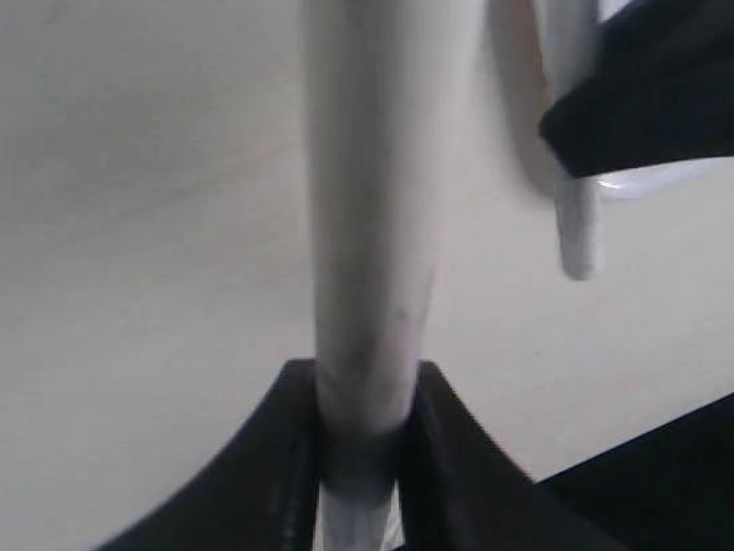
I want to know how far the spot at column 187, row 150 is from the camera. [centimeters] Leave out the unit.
22.3
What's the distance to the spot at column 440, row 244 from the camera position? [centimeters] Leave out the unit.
26.3
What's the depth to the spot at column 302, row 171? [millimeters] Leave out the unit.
237
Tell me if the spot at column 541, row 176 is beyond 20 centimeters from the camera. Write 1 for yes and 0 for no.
1
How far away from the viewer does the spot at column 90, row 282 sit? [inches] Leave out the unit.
9.1
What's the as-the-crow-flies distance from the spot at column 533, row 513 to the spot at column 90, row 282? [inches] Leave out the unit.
7.8
